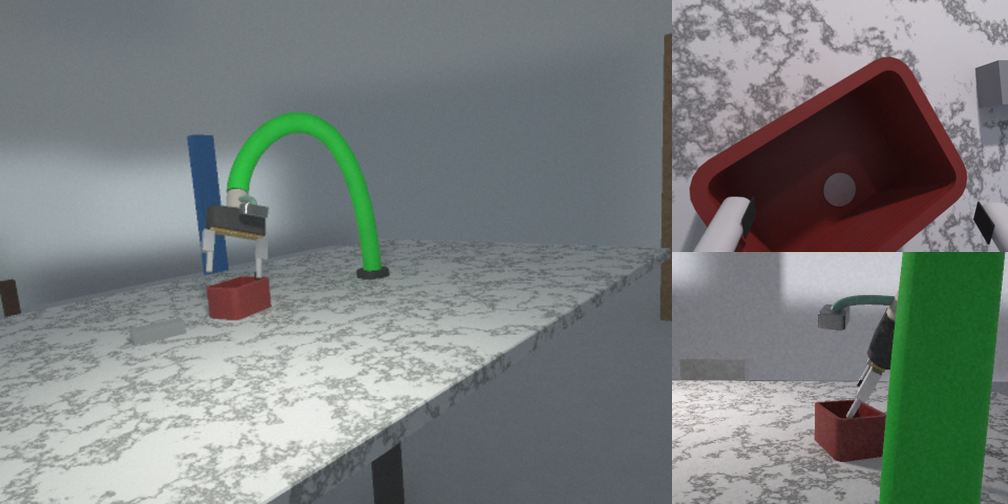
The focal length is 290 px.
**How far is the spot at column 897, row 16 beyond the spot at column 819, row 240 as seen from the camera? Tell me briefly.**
Approximately 3.7 centimeters.

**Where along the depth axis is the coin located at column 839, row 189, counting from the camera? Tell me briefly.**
Around 20.2 centimeters.

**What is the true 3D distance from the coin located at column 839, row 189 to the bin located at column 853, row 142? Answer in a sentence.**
It comes to 3.4 centimeters.

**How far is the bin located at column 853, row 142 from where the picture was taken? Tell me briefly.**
20.9 centimeters or so.

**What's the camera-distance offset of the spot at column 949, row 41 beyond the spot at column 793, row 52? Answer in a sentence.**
The spot at column 949, row 41 is farther by 3.5 centimeters.

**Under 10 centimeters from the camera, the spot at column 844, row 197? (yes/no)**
No

